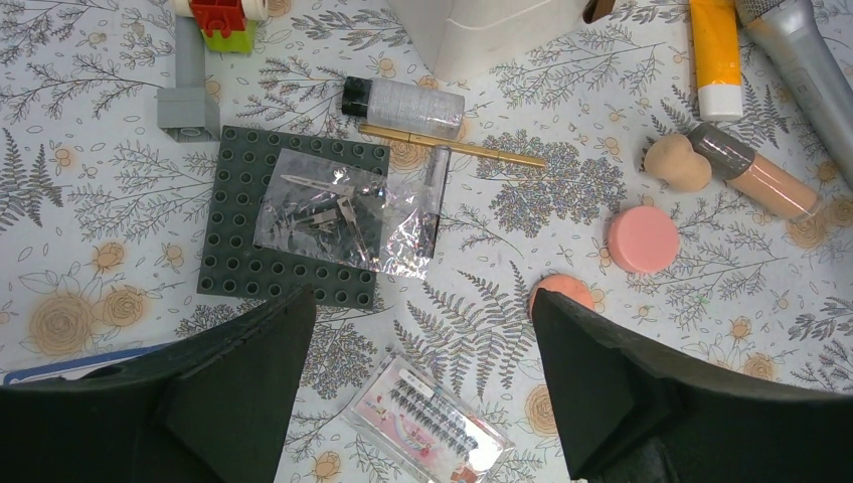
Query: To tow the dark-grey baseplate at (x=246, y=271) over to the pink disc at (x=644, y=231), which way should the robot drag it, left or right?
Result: Right
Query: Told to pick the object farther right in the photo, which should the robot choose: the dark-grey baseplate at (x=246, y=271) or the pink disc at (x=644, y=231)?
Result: The pink disc
